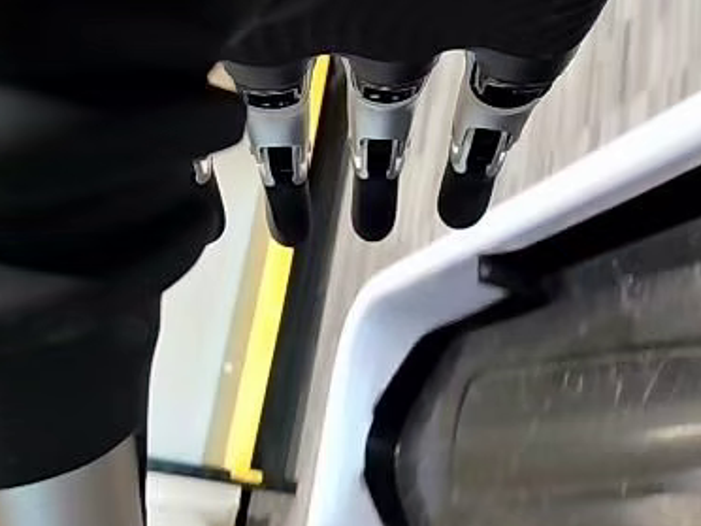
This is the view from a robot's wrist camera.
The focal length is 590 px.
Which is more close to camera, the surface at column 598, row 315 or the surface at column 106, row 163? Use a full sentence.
Between the surface at column 106, row 163 and the surface at column 598, row 315, the nearer to the camera turns out to be the surface at column 106, row 163.
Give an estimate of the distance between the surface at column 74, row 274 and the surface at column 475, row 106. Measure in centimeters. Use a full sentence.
Between the surface at column 74, row 274 and the surface at column 475, row 106, the distance is 11.1 cm.
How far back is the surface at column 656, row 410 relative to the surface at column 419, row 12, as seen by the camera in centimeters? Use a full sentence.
The depth of the surface at column 656, row 410 exceeds that of the surface at column 419, row 12 by 13.4 cm.
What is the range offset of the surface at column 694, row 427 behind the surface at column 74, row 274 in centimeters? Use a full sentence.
The extra depth of the surface at column 694, row 427 over the surface at column 74, row 274 is 14.5 cm.
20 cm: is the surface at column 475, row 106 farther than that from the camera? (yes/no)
No.
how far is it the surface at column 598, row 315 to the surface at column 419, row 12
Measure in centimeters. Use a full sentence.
The distance from the surface at column 598, row 315 to the surface at column 419, row 12 is 20.2 cm.
